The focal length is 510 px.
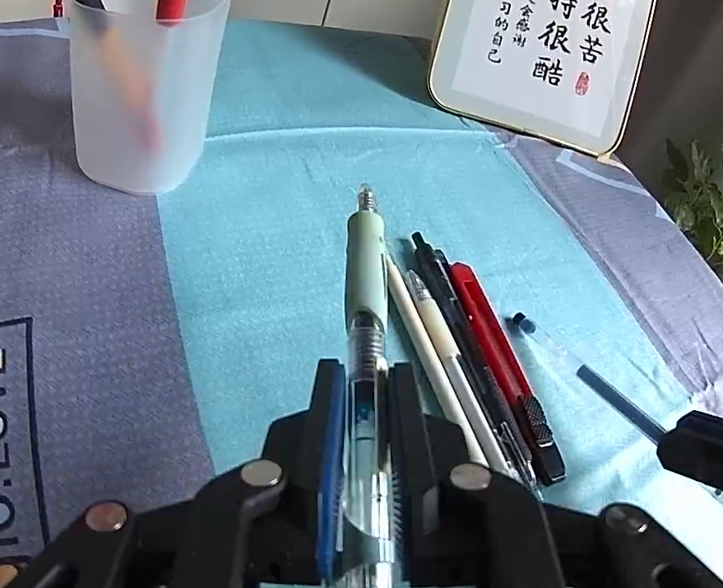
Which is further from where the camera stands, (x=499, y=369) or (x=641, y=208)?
(x=641, y=208)

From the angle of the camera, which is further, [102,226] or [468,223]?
[468,223]

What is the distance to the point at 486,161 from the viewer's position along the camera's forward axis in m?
0.339

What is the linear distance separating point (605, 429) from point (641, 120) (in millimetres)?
811

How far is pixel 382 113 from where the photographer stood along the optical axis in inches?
13.50

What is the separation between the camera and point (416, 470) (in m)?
0.086

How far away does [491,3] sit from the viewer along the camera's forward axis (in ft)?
1.104

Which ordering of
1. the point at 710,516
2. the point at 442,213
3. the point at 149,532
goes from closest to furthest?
the point at 149,532, the point at 710,516, the point at 442,213

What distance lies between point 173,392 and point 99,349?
0.111 ft

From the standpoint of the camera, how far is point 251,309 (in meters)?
0.209

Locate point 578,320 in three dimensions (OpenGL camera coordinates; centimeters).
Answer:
(12.1, -1.7, -26.4)

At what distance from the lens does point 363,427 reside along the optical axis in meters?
0.114

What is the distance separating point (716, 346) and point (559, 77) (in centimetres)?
24.8

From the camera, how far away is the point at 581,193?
358 mm

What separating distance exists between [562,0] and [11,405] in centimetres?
44.8

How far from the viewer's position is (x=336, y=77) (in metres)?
0.362

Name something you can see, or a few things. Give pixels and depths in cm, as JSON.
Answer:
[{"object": "pale green pen", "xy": [368, 289], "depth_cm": 13.8}, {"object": "frosted cup", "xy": [145, 78], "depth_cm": 18.3}]

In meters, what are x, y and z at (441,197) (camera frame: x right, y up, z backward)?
(0.048, 0.058, -0.298)
